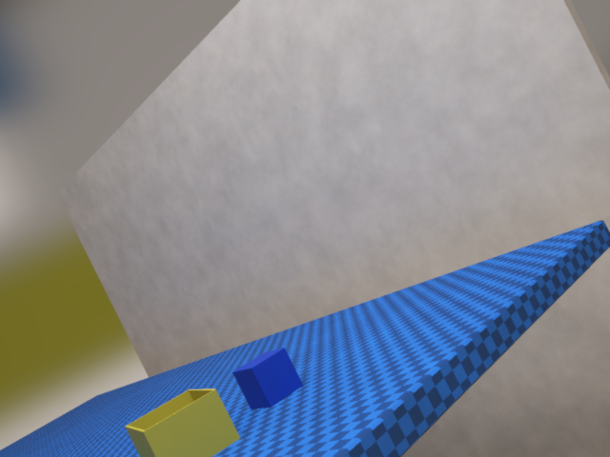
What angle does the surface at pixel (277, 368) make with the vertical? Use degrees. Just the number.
0
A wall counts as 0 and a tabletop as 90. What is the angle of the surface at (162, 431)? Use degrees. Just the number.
0
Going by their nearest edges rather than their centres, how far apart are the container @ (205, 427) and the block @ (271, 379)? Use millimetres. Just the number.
44
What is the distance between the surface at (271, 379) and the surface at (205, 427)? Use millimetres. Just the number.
97
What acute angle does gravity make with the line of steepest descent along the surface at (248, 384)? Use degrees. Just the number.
0
